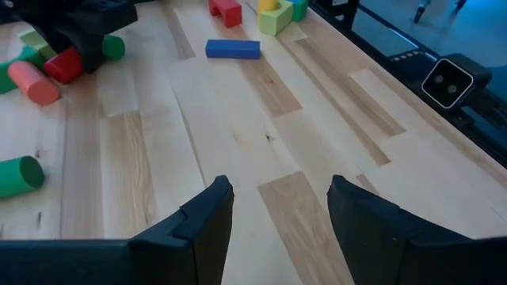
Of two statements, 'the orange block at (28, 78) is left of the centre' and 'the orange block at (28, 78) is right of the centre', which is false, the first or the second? The second
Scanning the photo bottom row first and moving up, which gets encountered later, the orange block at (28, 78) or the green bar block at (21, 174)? The orange block
